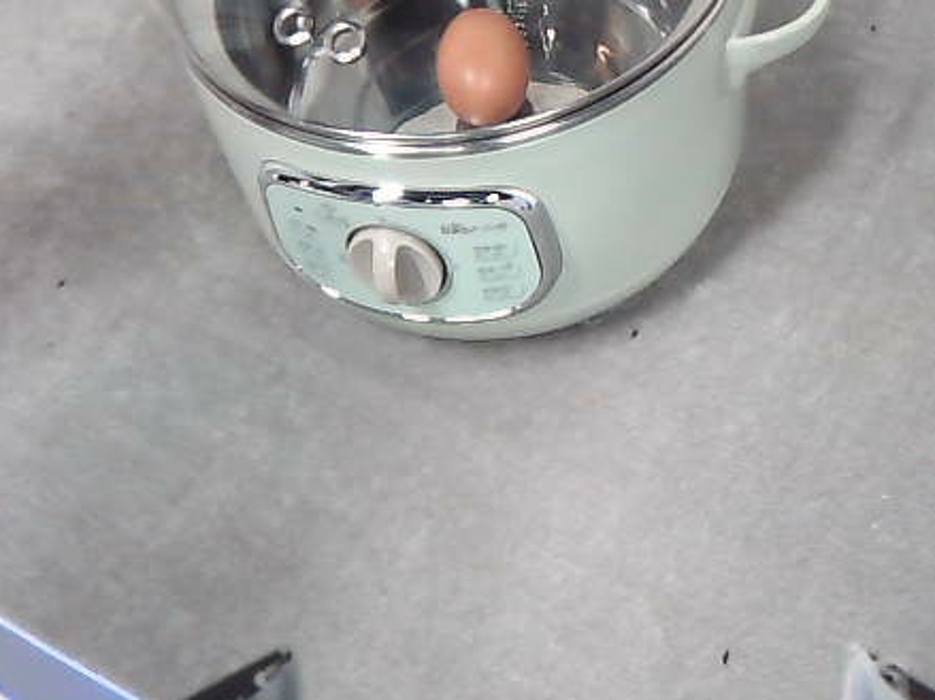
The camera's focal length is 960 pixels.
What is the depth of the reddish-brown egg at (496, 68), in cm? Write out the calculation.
Real span: about 4.1 cm
Edges: (437, 68), (529, 68)
Apparent span = 529 - 437 = 92 px
Depth = focal length * real span / apparent span = 960 * 4.1 / 92 = 42.8 cm
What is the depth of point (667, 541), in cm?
41.7
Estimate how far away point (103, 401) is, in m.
0.467
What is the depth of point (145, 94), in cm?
55.5
